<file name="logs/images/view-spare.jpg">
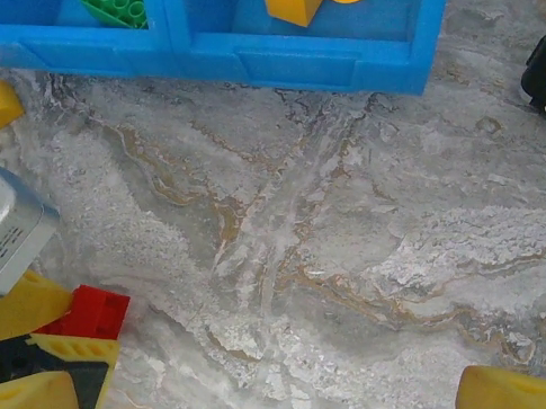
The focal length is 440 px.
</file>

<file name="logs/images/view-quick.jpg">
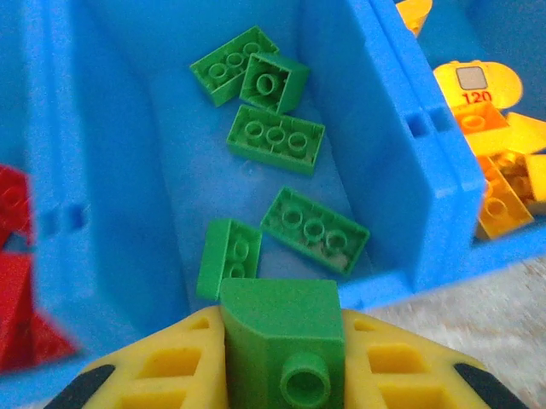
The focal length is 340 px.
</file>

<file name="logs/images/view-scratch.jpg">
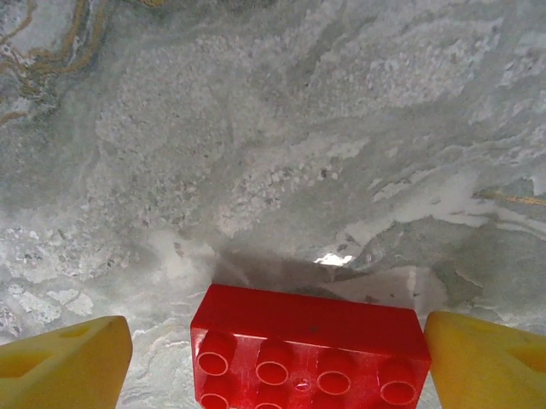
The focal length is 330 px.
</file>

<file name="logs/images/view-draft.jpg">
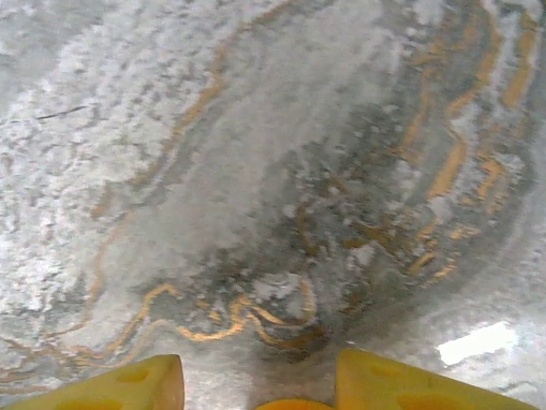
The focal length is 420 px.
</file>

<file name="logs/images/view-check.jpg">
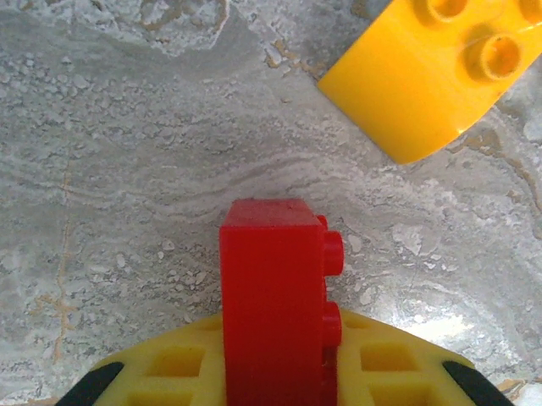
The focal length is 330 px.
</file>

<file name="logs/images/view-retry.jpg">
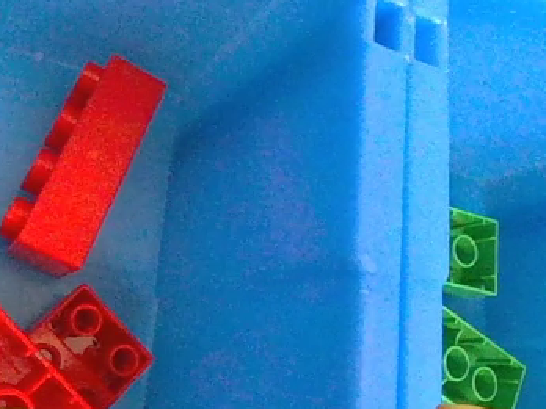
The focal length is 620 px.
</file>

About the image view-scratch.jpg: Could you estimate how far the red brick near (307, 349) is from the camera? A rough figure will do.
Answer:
Approx. 88 mm
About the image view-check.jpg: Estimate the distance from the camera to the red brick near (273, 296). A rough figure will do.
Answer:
Approx. 61 mm
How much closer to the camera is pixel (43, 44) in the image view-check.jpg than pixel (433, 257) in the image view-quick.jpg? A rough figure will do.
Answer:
74 mm
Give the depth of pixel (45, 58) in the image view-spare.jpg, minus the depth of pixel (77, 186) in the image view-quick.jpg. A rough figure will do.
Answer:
176 mm
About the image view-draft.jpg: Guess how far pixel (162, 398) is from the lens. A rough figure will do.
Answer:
Approx. 74 mm
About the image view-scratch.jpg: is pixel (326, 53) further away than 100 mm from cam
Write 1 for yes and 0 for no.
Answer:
0
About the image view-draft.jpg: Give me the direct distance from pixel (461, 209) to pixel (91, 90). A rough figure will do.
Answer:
Approx. 93 mm
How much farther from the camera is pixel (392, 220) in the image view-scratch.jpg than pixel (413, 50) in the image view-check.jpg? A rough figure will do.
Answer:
21 mm
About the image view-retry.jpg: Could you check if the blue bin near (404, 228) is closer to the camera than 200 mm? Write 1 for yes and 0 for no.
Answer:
1
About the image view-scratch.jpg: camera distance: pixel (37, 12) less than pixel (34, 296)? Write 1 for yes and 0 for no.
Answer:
1
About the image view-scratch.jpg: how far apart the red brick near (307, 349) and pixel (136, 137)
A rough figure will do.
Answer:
Approx. 73 mm
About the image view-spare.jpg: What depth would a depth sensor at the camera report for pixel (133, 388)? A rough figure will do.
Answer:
Approx. 269 mm
